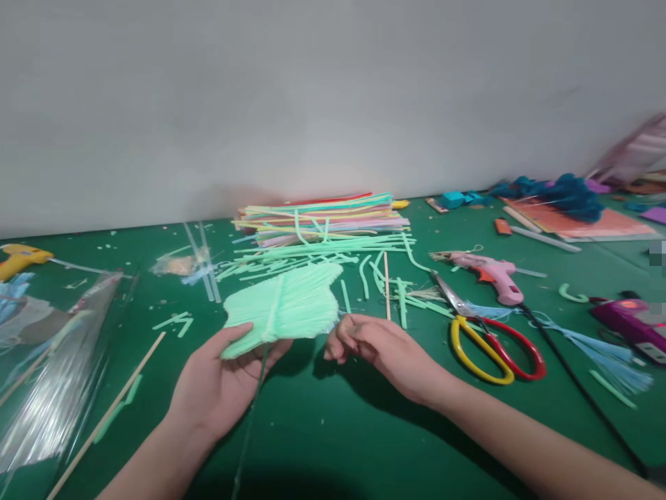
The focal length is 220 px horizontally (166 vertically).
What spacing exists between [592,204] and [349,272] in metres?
0.58

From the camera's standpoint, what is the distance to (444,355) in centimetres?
29.3

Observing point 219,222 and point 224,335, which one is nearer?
point 224,335

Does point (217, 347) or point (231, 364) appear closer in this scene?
point (217, 347)

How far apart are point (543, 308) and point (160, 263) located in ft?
2.08

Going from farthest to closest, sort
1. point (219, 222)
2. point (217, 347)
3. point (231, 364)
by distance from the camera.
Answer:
point (219, 222) → point (231, 364) → point (217, 347)

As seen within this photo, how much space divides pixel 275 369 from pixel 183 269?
0.864 ft

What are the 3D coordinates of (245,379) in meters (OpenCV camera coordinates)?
(-0.087, 0.170, 0.211)

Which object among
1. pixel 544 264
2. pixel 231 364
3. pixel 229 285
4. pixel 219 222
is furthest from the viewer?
pixel 219 222

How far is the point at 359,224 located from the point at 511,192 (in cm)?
45.4

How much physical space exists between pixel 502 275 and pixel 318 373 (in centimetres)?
34.4

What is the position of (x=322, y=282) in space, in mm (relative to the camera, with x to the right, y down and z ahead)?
(-13, 53, 271)

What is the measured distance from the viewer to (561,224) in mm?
534

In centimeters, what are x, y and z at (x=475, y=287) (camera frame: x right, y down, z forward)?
(23.4, 8.3, 38.7)

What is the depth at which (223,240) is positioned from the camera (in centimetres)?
44.9

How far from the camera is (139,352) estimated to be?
26.9cm

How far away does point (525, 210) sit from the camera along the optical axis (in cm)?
57.6

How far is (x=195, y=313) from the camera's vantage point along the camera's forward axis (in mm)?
318

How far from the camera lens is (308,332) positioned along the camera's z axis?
189 millimetres

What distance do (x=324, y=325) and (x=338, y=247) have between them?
9.85 inches

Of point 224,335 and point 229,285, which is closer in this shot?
point 224,335

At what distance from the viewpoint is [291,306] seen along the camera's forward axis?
23.3 centimetres

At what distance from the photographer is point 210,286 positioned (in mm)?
355
